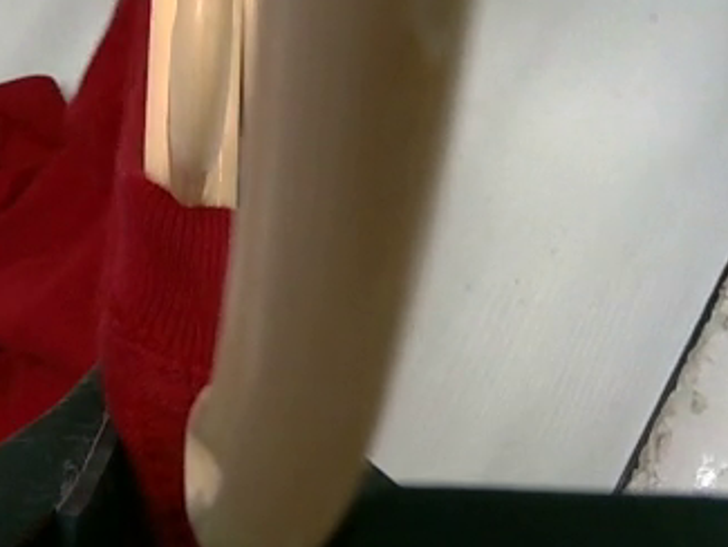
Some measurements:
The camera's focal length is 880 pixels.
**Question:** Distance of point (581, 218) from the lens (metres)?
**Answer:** 0.476

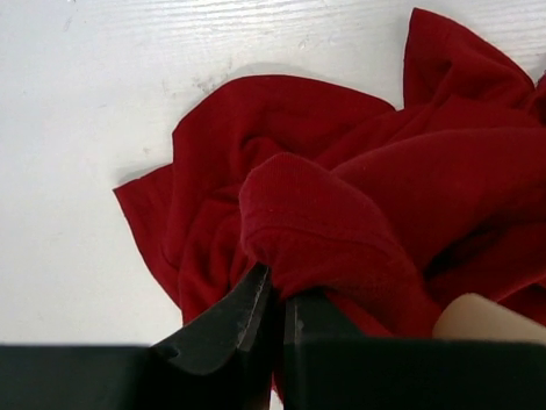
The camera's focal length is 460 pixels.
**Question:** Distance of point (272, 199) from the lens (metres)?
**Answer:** 0.124

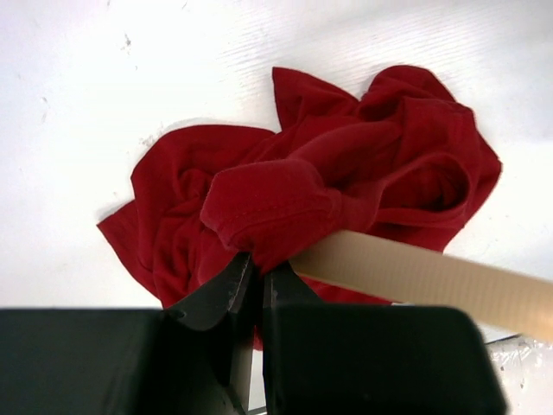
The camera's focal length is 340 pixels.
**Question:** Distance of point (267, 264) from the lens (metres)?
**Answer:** 0.114

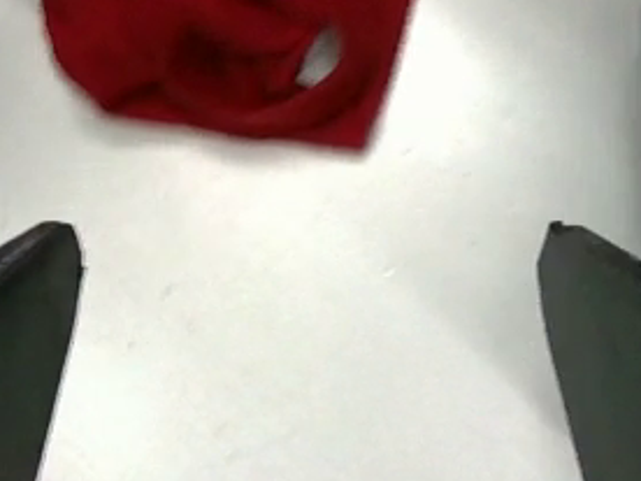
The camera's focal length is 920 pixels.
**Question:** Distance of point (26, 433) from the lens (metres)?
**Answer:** 0.127

